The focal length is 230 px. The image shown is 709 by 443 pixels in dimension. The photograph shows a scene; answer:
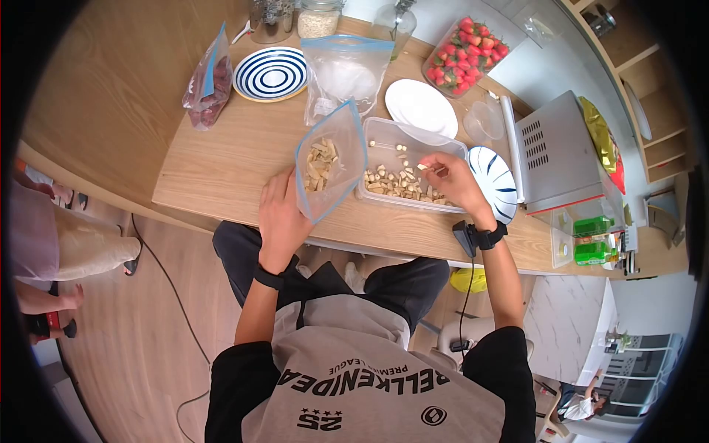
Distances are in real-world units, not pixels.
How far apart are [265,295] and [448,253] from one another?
35.7 cm

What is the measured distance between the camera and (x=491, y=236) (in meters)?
0.330

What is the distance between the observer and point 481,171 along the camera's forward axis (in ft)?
1.634

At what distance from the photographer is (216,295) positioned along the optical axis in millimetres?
1025

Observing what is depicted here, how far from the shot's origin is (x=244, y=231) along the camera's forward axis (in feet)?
1.960

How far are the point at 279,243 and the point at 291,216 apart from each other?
1.82 inches

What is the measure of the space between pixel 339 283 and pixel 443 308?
107.0 centimetres

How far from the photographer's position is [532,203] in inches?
19.09

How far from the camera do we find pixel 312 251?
3.954 ft

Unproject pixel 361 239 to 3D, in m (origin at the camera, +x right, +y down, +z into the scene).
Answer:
(0.010, 0.030, 0.402)

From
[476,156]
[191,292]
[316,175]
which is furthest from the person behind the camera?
[191,292]

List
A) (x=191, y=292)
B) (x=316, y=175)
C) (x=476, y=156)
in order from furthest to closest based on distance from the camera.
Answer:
(x=191, y=292) → (x=476, y=156) → (x=316, y=175)

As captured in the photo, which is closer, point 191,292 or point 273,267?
point 273,267

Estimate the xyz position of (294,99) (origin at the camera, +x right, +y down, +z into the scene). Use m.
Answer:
(-0.127, -0.257, 0.412)

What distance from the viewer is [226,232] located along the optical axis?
23.95 inches

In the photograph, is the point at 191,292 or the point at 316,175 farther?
the point at 191,292

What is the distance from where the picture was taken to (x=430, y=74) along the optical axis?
0.494 meters

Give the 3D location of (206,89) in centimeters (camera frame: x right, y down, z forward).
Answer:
(-23.0, -20.4, 24.7)

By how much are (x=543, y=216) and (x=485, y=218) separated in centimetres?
47.2

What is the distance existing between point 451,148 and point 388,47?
0.265m

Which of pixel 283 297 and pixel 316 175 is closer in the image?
pixel 316 175

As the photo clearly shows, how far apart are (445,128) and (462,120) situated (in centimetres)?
9.1

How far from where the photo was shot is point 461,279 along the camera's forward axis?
4.446 ft
